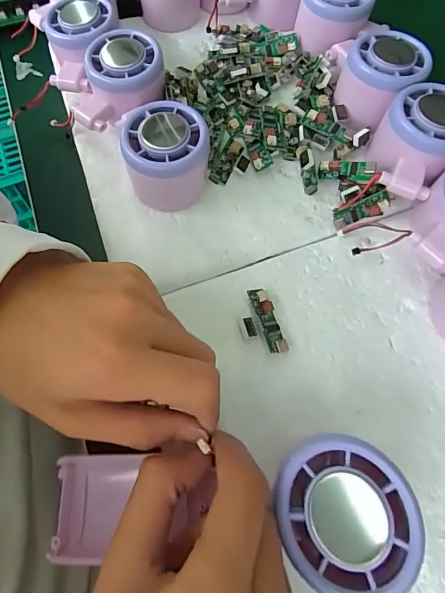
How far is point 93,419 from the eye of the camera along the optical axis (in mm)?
203

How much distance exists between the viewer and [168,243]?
27.5 cm

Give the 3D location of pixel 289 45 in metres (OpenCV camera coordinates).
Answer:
(0.057, -0.216, 0.312)

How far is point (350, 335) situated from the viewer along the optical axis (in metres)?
0.265

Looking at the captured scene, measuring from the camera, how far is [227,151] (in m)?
0.288

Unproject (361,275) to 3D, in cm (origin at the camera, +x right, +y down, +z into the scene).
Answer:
(8.9, -1.9, 27.7)

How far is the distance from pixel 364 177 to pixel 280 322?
115 mm

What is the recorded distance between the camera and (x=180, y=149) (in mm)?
229

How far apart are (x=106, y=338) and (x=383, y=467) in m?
0.126

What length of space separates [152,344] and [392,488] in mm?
112

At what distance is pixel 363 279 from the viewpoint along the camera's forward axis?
277mm

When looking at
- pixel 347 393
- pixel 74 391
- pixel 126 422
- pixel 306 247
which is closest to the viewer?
pixel 74 391

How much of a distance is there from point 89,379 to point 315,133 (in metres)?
0.232

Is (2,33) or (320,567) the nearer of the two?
(320,567)

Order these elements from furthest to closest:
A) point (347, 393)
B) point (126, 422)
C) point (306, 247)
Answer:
point (306, 247), point (347, 393), point (126, 422)

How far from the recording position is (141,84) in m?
0.251

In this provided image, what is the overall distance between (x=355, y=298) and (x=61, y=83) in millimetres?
261

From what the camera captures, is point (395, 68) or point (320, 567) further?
point (395, 68)

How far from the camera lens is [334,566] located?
18.6 centimetres

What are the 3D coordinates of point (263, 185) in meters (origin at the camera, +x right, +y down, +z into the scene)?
(0.029, -0.086, 0.291)

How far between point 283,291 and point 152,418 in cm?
11.3

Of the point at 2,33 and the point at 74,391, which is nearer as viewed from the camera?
the point at 74,391

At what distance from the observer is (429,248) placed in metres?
0.253
